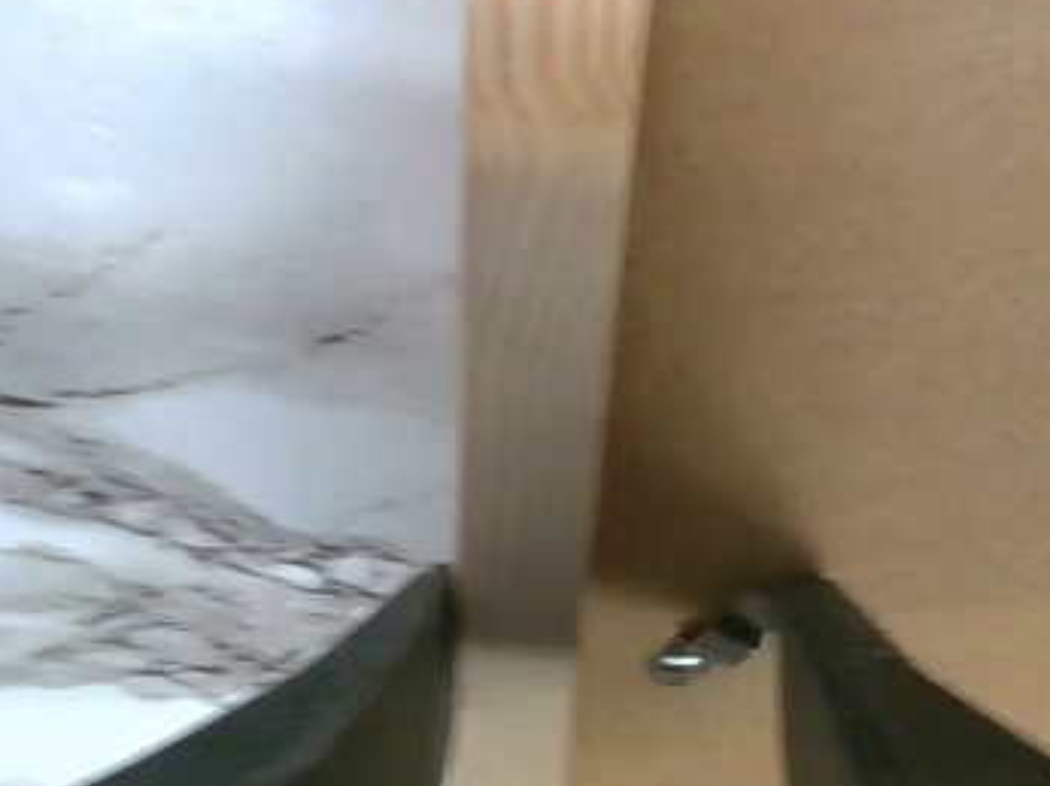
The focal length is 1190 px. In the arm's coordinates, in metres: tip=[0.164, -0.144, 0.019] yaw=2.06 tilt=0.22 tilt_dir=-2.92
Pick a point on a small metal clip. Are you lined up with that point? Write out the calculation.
Small metal clip: at (708, 644)
Going straight down, the gripper lands at: (630, 586)
Offset right in the image ≈ 0.010 m
Offset up in the image ≈ -0.011 m
Image right, in the arm's axes = (cos(yaw), sin(yaw)) = (cos(2.06), sin(2.06)) = (-0.470, 0.883)
Image up, in the arm's axes = (-sin(yaw), cos(yaw)) = (-0.883, -0.470)
Move = offset right · image right + offset up · image up = 0.010 · (-0.470, 0.883) + (-0.011) · (-0.883, -0.470) = (0.005, 0.014) m
Goal = tip + move = (0.164, -0.144) + (0.005, 0.014) = (0.169, -0.130) m
Length of the move = √(0.005² + 0.014²) = 0.015 m
Lined up (within 0.02 m)? 0.015 < 0.02, so yes
